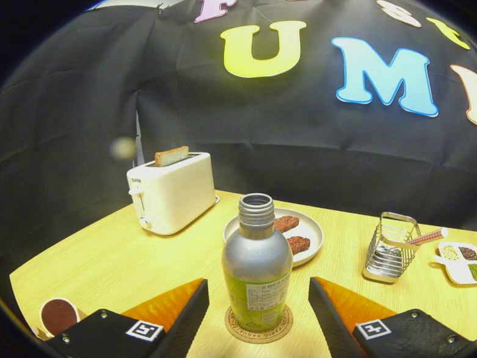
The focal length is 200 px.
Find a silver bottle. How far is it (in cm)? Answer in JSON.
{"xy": [258, 252], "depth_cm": 13.8}
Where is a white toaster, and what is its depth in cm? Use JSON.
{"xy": [171, 189], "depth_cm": 39.9}
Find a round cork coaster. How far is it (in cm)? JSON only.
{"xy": [269, 336], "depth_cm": 19.7}
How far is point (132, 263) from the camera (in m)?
0.34
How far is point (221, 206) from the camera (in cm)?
55.1
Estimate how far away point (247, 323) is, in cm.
18.7
